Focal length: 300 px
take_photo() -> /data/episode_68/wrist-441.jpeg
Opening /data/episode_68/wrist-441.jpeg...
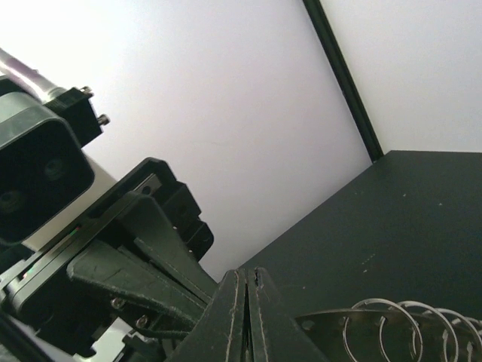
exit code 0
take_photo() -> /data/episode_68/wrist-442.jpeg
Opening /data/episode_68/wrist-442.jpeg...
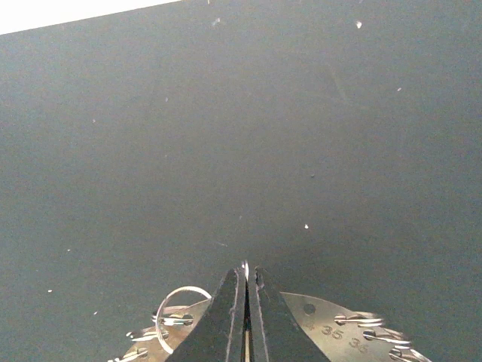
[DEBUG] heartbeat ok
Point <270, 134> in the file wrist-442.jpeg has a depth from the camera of 25.9 centimeters.
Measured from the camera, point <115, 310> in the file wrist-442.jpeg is 20.1 centimeters away.
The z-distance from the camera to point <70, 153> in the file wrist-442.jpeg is 30.3 centimeters.
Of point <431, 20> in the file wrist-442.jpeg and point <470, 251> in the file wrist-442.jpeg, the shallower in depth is point <470, 251> in the file wrist-442.jpeg.
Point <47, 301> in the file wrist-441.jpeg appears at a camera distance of 12.4 centimeters.
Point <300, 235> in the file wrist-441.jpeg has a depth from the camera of 71.8 centimeters.
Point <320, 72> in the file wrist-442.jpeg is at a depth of 29.0 centimeters.
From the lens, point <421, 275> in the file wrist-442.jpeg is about 17.3 centimeters away.
